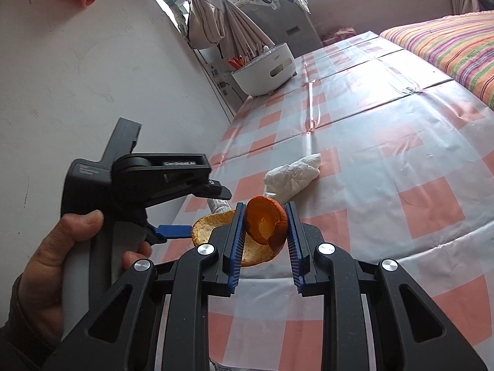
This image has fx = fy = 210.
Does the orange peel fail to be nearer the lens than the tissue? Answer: no
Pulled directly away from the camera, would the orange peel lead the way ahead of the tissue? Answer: no
